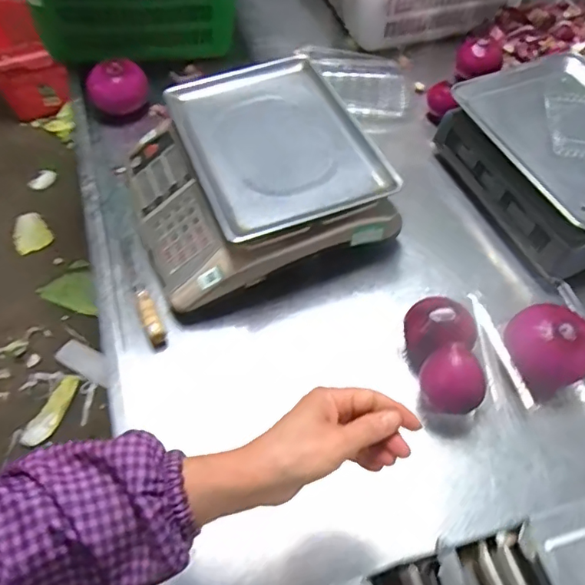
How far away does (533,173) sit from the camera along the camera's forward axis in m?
0.711

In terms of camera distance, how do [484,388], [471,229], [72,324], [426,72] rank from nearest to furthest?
[484,388] → [471,229] → [426,72] → [72,324]

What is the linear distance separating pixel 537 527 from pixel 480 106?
59.8 cm

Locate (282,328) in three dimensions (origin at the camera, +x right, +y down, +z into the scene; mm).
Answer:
(-14, 52, 736)

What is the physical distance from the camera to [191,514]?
0.354 metres

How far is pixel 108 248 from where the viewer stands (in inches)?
29.55

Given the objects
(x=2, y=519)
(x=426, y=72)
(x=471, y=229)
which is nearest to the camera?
(x=2, y=519)

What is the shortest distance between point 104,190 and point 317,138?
1.179ft

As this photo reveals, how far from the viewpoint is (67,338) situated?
1.539 metres

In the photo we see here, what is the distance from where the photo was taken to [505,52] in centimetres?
100.7

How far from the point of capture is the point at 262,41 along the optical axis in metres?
1.132

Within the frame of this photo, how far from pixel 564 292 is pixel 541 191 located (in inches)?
5.60

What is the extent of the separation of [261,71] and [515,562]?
28.85 inches

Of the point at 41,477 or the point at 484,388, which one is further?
the point at 484,388

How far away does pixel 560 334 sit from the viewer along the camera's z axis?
58.7 centimetres

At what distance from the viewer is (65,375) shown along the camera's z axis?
150.5cm

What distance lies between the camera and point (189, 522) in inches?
13.95

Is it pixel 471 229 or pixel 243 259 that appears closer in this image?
pixel 243 259

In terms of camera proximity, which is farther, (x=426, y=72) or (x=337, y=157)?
(x=426, y=72)

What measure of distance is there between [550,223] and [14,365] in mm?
1462

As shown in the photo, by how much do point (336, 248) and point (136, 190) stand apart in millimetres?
328

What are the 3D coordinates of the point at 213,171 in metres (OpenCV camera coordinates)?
(-0.107, -0.163, 0.697)

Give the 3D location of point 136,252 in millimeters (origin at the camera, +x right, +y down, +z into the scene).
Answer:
(-233, -59, 775)
